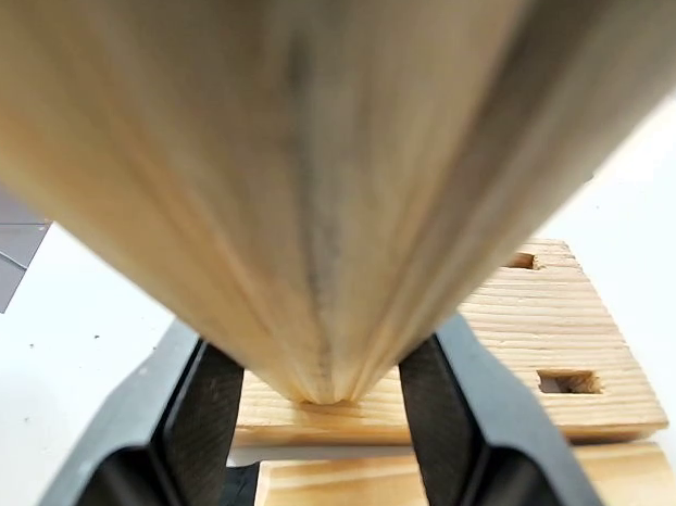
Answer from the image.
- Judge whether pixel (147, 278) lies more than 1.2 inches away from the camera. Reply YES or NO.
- YES
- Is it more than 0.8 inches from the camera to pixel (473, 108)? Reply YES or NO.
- YES
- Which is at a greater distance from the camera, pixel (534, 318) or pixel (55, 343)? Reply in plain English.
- That would be pixel (55, 343).
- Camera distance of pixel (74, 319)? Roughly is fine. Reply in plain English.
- It's roughly 7 inches from the lens.
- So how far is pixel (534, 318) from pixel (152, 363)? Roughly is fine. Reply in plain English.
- That's roughly 6 inches.
